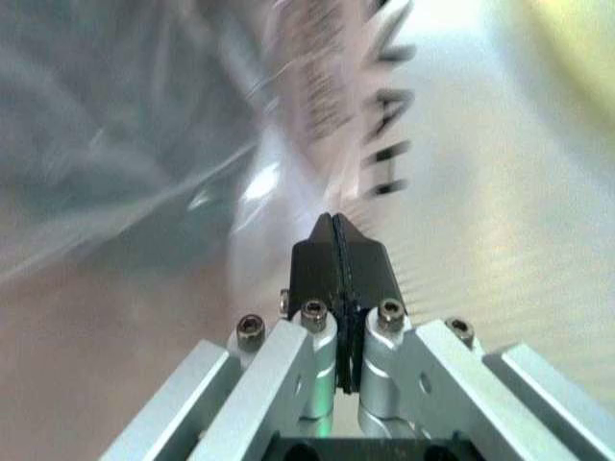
> Where along the depth axis is the spot at (479,239), counting from the camera in centimeters?
Estimated at 44.8 cm.
> Work out how far the spot at (528,327) is from the camera's viewpoint. (in centimeters)
The spot at (528,327) sits about 40.4 cm away.
> What is the Euclidean distance between the spot at (562,279) and the spot at (528,327) in centimeters?
The distance is about 8.8 cm.
> For the log: distance between the spot at (424,204) and the spot at (476,42) in centimeters?
That's roughly 28.4 cm.
> Is the spot at (562,279) at less than 80 cm from the camera? Answer yes or no.
yes
> When you look at this picture and think about how far things are from the camera, which would you say is nearer, the spot at (424,204) or the spot at (476,42)?
The spot at (424,204), I think.
